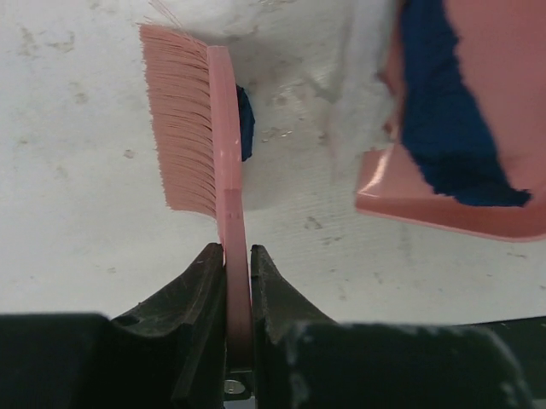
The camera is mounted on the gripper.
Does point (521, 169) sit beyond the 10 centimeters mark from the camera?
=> Yep.
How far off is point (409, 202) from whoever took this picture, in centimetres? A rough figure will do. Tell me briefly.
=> About 26 centimeters from the camera.
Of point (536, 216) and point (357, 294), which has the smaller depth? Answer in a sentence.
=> Pretty sure it's point (536, 216).
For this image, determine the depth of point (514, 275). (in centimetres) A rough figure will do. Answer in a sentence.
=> The depth is 30 centimeters.
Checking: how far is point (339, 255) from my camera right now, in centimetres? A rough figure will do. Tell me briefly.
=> Depth: 30 centimeters.
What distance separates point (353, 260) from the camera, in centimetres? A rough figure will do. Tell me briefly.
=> Depth: 30 centimeters.
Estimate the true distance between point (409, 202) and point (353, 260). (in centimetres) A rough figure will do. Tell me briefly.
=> ~7 centimeters
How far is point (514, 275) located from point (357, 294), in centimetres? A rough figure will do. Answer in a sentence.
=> I'd say 12 centimeters.
